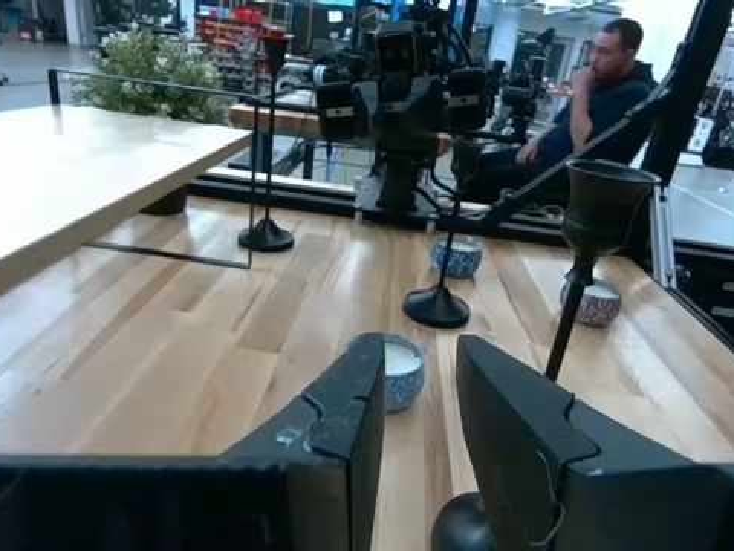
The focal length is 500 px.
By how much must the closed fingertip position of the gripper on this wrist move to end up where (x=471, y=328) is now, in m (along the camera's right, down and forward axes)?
(0.093, 0.033, 0.387)

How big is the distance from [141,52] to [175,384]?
1.385ft

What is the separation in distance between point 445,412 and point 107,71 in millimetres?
535

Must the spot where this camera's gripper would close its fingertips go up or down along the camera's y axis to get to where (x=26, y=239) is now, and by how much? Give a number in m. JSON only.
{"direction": "up", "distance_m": 0.035}

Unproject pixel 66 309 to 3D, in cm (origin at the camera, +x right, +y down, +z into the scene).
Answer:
(-26.1, 3.0, 43.3)

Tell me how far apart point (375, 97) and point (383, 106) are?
0.042 ft

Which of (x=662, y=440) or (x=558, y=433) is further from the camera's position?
(x=662, y=440)

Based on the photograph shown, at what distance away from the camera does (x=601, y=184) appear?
0.168 m

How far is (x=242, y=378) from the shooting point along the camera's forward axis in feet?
1.238

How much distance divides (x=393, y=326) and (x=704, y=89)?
1.806 ft

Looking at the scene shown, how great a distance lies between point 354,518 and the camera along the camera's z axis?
0.204ft

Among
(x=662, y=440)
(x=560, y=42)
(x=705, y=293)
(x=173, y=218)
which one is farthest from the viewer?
(x=560, y=42)

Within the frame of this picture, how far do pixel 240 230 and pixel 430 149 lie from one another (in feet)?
0.962

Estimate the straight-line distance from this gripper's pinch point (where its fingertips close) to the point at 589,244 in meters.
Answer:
0.104

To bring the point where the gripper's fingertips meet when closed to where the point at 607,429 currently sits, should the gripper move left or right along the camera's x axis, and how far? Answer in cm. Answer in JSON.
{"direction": "right", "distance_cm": 1.9}

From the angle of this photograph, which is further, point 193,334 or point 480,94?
point 480,94

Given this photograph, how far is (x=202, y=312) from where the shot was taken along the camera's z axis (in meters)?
0.456

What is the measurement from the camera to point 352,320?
479 mm

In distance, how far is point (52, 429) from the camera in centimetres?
30.9

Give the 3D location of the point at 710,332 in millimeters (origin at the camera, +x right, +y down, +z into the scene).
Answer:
(392, 65, 551)

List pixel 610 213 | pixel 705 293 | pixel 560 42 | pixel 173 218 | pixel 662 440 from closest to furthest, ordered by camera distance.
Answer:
pixel 610 213 < pixel 662 440 < pixel 173 218 < pixel 705 293 < pixel 560 42

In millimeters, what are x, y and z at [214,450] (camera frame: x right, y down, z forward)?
(-95, 109, 309)

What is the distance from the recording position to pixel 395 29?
536 mm

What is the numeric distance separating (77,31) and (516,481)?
5.188 metres

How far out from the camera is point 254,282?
525 mm

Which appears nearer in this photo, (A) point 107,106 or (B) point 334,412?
(B) point 334,412

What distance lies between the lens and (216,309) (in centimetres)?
46.5
